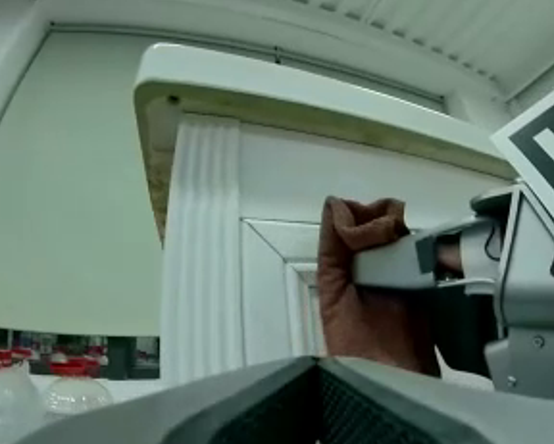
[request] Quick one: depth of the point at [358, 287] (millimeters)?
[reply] Somewhere near 192 mm.
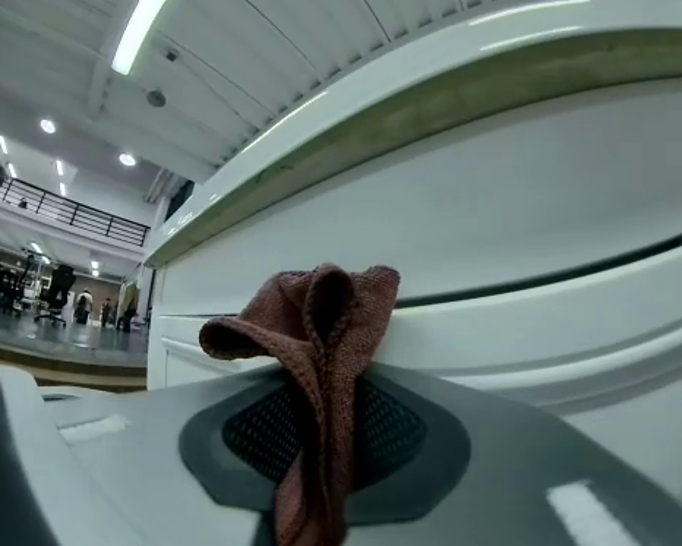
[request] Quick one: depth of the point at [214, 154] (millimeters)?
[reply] Somewhere near 2555 mm.
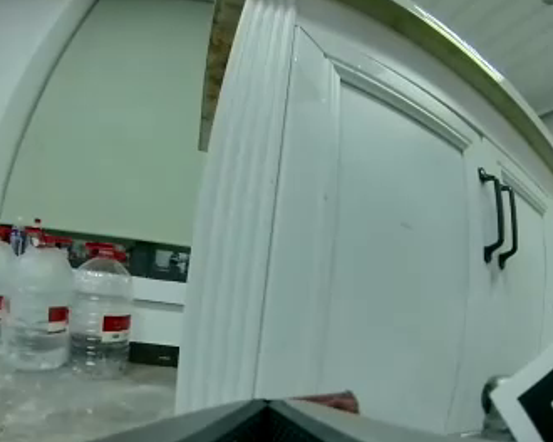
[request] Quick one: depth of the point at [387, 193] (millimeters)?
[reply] Somewhere near 223 mm.
